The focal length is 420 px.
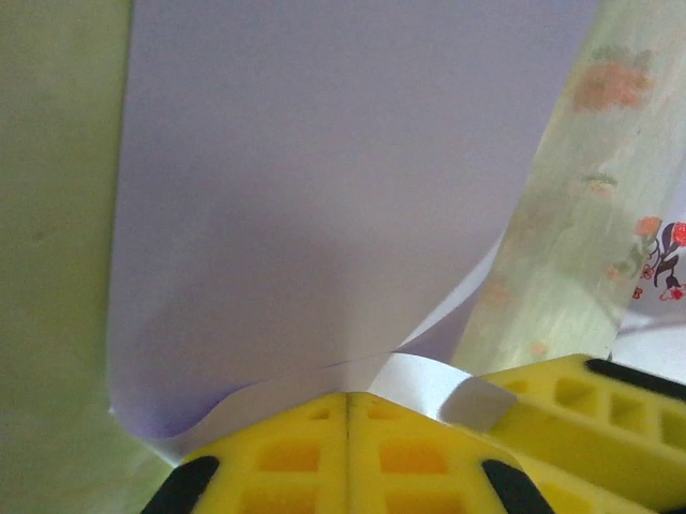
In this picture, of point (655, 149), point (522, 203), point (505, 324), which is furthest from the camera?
point (655, 149)

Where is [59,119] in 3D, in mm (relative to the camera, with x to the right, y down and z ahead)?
(-27, -13, 40)

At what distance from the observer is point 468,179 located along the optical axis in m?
0.104

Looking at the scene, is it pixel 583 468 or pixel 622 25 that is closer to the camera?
pixel 583 468

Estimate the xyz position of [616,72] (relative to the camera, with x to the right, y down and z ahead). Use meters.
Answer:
(0.110, -0.074, 0.167)

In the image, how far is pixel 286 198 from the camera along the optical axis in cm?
6.4

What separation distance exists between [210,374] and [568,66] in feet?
0.441

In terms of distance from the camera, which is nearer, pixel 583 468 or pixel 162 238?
pixel 162 238

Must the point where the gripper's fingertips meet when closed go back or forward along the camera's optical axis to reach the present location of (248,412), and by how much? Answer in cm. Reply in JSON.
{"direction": "back", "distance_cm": 2.3}

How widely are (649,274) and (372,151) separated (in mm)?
643

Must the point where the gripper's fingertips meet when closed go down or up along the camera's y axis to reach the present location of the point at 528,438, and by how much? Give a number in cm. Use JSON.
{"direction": "down", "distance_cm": 1.8}

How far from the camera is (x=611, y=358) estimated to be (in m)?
0.607

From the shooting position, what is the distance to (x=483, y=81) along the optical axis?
0.311 ft

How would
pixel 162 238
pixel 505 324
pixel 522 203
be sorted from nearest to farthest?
1. pixel 162 238
2. pixel 522 203
3. pixel 505 324

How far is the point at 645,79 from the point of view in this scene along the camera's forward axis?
0.682 ft

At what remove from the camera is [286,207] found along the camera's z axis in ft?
0.211

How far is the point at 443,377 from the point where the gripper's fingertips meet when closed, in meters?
0.030

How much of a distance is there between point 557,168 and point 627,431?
0.298 ft

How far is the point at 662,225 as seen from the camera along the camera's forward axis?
21.66 inches

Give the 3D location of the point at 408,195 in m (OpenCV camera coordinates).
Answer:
(0.014, -0.013, 0.087)

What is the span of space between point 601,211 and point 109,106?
0.833 ft

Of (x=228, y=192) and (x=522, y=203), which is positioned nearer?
(x=228, y=192)

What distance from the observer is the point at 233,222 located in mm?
58

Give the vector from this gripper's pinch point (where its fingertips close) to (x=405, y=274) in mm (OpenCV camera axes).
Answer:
(13, -26, 1)

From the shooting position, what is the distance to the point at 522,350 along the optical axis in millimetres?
200

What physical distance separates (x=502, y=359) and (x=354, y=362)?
0.365ft
